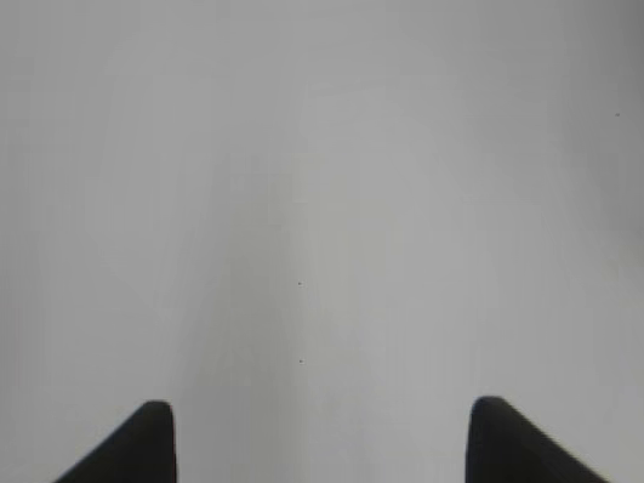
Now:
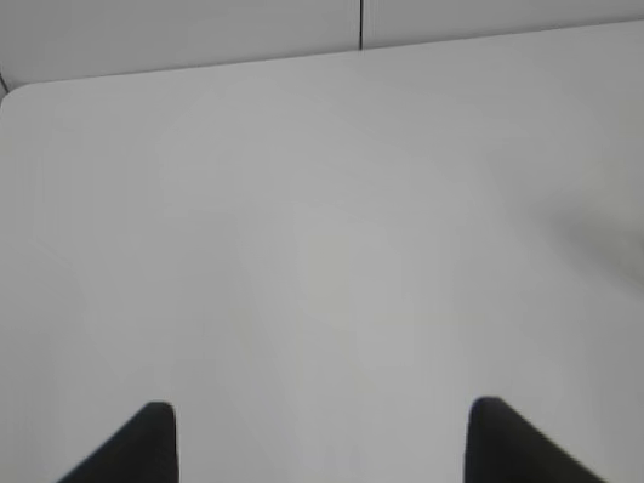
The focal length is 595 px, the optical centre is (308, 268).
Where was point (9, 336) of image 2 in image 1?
[21, 354]
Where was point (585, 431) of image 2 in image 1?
out of view
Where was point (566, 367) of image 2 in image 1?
[631, 431]
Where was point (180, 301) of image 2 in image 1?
[206, 319]
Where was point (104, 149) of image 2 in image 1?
[102, 90]
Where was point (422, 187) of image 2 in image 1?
[488, 171]
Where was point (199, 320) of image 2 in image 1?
[229, 346]
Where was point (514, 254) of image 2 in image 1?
[589, 276]
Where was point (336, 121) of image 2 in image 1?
[386, 60]
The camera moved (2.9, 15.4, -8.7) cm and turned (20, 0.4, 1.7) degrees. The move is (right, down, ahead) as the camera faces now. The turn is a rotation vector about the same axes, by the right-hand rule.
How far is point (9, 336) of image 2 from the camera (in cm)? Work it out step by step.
In image 1: (21, 354)
Lens distortion: small
Corrected for the turn = (21, 354) rotated by (-20, -0.4, -1.7) degrees = (-15, 598)
Disparity in y = 598 - 336 = 262 px
Pixels from centre = 598 - 268 = 330 px
Depth = (focal length · move down - pixels from centre · move ahead) / disparity = (595 · 15.4 - 330 · (-8.7)) / 262 = (9163 - (-2871)) / 262 = 12034 / 262 = 45.9 cm
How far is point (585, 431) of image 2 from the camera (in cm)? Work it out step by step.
In image 1: out of view, so can't triangulate
Estimated depth ≈ 38.3 cm
